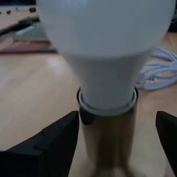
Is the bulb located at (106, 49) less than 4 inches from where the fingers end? yes
